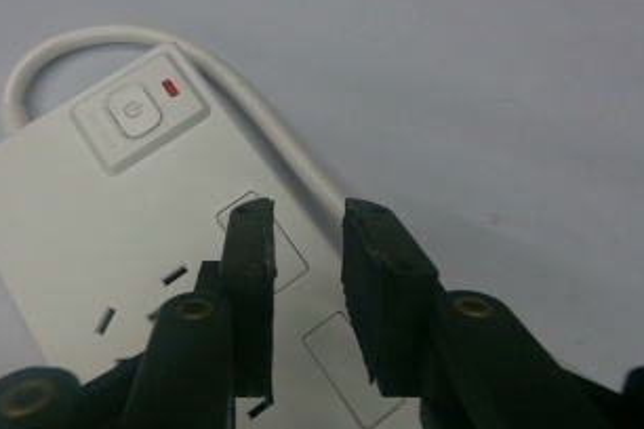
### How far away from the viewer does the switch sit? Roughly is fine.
145 mm

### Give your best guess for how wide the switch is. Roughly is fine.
13 mm

